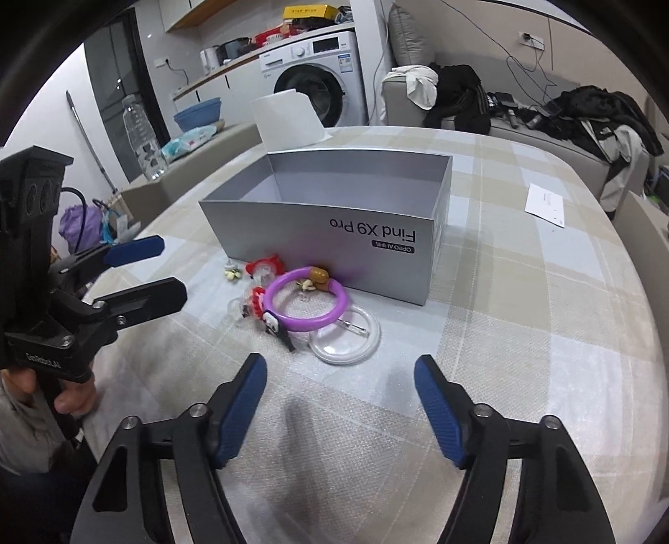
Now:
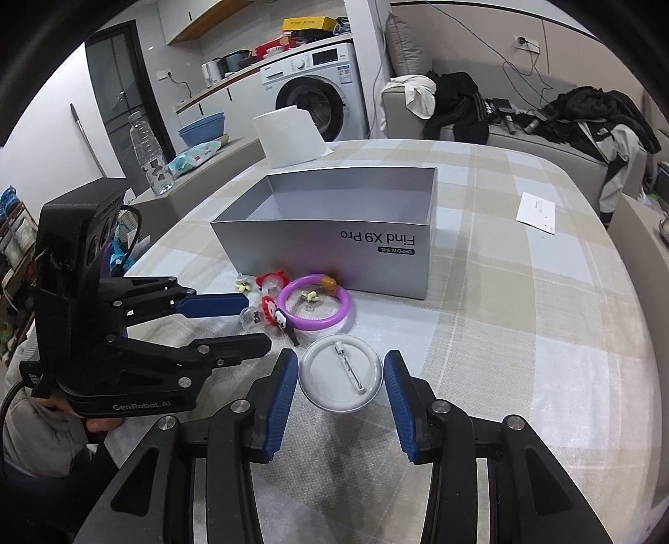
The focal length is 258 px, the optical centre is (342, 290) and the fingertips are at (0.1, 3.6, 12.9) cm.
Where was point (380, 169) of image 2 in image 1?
[385, 152]
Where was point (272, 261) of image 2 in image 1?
[266, 248]
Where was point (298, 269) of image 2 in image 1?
[293, 257]
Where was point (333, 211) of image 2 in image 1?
[335, 197]
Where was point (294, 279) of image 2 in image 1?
[286, 272]
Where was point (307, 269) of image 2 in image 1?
[303, 257]
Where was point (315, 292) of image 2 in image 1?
[311, 283]
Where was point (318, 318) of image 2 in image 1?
[313, 312]
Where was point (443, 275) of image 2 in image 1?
[452, 266]
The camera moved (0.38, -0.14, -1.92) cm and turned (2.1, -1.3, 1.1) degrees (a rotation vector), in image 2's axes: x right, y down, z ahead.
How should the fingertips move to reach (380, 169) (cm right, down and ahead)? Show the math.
Match in image 1: (385, 152)
Lens distortion: too large to triangulate
Depth by eye ≈ 20.6 cm
Right of the camera ≈ 3.3 cm
Down from the camera ≈ -10.6 cm
From the fingertips = (right, down, depth) − fingertips = (3.3, -10.6, 20.6) − (0.1, 3.6, 12.9) = (3.2, -14.2, 7.7) cm
Between the fingers? no
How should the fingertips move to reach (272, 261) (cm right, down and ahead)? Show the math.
Match in image 1: (266, 248)
Lens distortion: small
Without the rotation = (266, 248) rotated by (-2.1, 1.3, -1.1) degrees = (272, 259)
Parallax in y = 259 − 261 = -2 px, too small to triangulate
Depth by eye ≈ 20.9 cm
Right of the camera = (x − centre x) × depth ÷ focal length = (272 − 342) × 20.9 ÷ 258 = -5.7 cm
Down from the camera = (y − centre y) × depth ÷ focal length = (261 − 290) × 20.9 ÷ 258 = -2.3 cm
From the fingertips = (right, down, depth) − fingertips = (-5.7, -2.3, 20.9) − (0.1, 3.6, 12.9) = (-5.8, -5.9, 8.0) cm
Between the fingers? no
